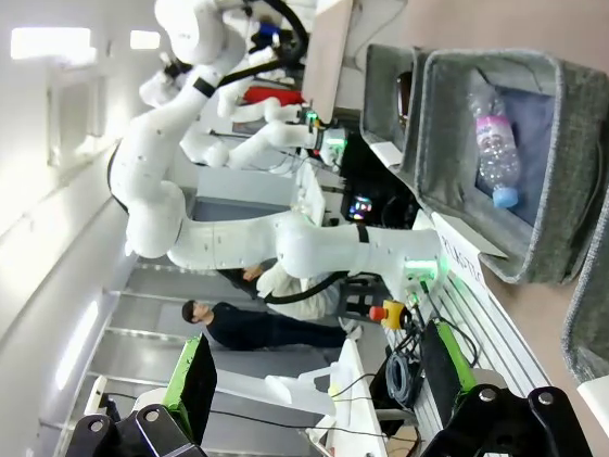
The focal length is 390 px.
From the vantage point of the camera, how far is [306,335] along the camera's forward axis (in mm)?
3483

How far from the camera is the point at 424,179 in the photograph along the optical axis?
572 millimetres

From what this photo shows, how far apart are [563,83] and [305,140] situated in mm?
1704

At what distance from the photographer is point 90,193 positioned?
293.1 cm

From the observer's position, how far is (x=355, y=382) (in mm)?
1094

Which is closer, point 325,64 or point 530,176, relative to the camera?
point 530,176

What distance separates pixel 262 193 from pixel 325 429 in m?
4.03

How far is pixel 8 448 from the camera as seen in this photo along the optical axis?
5.545 ft

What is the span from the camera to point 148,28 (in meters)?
3.61

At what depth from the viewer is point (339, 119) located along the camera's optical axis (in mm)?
1991

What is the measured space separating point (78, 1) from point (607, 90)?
9.950 feet

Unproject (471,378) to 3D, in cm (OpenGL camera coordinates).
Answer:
(4.9, -4.3, -10.3)

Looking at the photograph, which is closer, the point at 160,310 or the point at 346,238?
the point at 346,238

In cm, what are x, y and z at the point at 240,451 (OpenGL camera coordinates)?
(-53.2, -183.2, -289.2)

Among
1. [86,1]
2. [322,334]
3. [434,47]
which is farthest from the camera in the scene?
[322,334]

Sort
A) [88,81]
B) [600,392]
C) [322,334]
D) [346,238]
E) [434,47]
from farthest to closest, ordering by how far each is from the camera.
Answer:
[322,334], [88,81], [346,238], [434,47], [600,392]

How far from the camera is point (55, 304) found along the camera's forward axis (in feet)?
8.38

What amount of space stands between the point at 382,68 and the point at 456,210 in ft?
1.35

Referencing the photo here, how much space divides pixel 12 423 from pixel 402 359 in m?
2.45

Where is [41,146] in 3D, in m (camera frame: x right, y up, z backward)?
(-1.655, 0.540, -2.088)

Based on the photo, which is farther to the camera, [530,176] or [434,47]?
[434,47]

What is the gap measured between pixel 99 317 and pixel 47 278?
1.02 meters

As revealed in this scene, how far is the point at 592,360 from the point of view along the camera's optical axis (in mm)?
244
